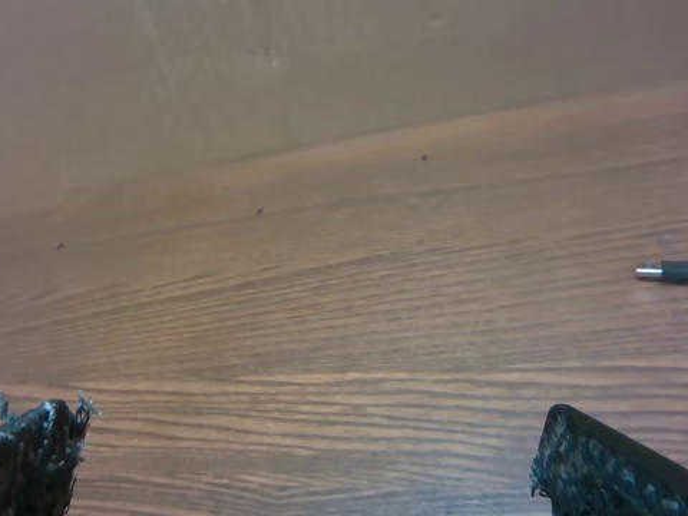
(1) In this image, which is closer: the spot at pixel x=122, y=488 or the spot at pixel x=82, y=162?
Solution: The spot at pixel x=122, y=488
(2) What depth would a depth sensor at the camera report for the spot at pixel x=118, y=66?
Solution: 58.1 centimeters
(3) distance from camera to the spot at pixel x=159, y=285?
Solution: 42.5 centimeters
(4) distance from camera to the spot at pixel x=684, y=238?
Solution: 32.0 centimeters
